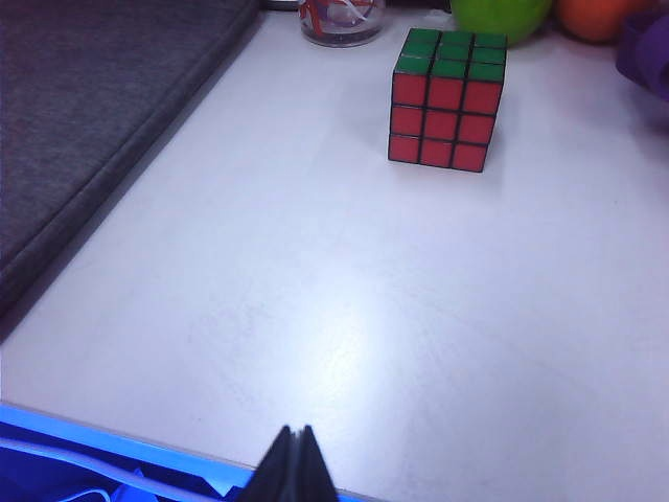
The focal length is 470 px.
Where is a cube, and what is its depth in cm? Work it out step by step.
Position in the image: (450, 72)
Opposite edges: (438, 166), (453, 31)
Size in the image = √((453 − 438)² + (166 − 31)²) = 136 px
True size ≈ 7.9 cm
Depth = focal length × true size / size in the image = 470 × 7.9 / 136 = 27.3 cm
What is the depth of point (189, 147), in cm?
30.9
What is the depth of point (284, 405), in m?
0.187
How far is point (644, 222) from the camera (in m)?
0.252
